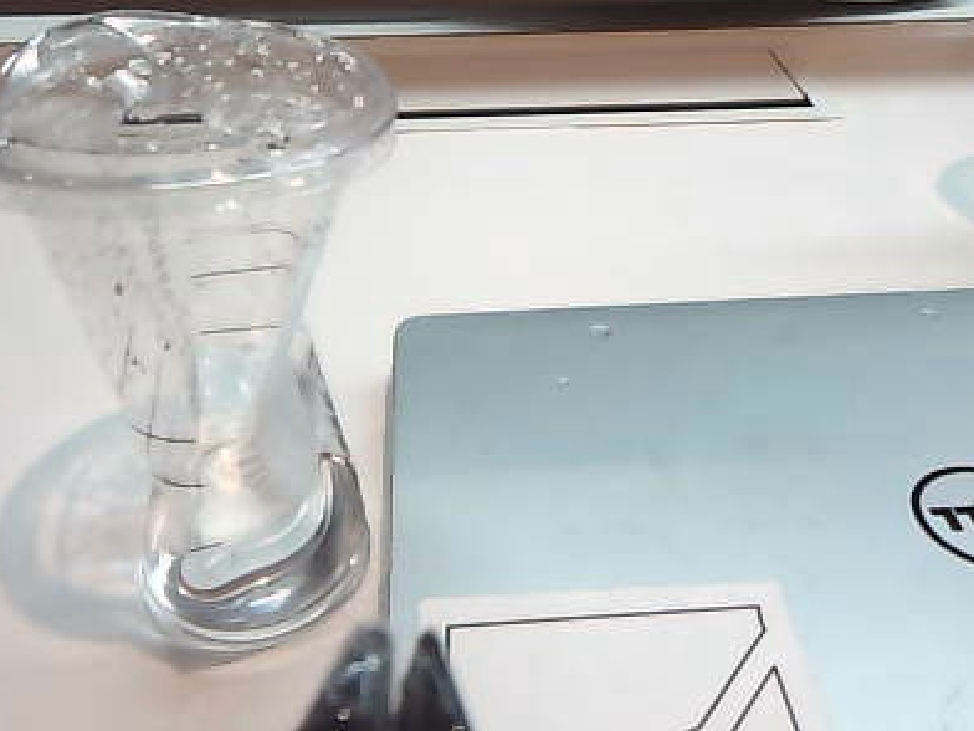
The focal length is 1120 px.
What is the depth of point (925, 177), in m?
0.544
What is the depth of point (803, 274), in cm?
46.3
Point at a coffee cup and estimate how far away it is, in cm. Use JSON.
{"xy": [180, 329], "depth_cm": 24.2}
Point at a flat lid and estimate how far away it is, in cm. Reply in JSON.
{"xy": [180, 95], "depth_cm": 24.2}
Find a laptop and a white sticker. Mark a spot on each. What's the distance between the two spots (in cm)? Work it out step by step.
Laptop: pixel (863, 491), depth ≈ 32.0 cm
White sticker: pixel (627, 714), depth ≈ 25.6 cm
Gap across the image ≈ 8.1 cm
Depth gap = 32.0 - 25.6 = 6.4 cm
Total distance = sqrt(gap across the image^2 + depth gap^2) = sqrt(8.1^2 + 6.4^2) = 10.3 cm
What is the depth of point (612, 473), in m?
0.328
